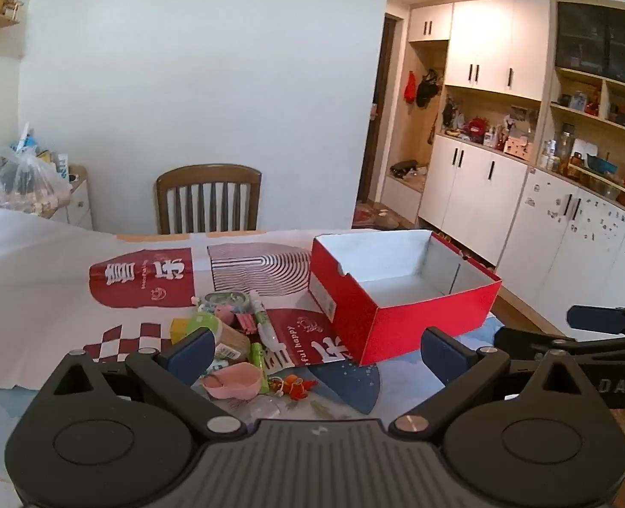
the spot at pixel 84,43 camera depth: 0.806 meters.
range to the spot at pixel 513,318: 1.841 meters.
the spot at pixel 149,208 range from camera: 1.242 meters.
